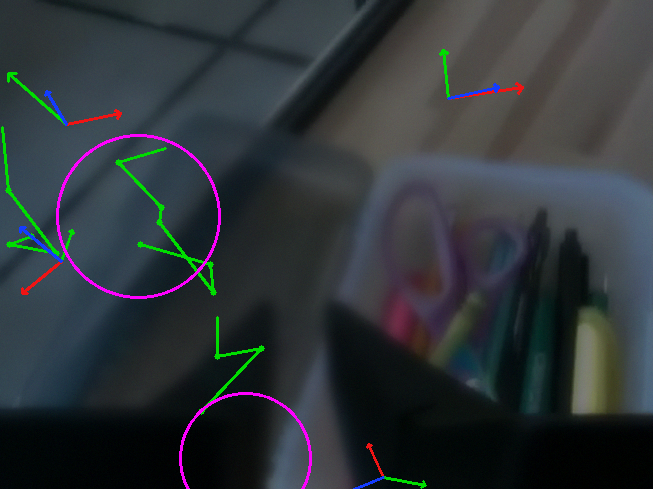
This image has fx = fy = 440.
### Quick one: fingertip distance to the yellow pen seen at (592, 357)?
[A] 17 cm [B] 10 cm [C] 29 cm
[A] 17 cm

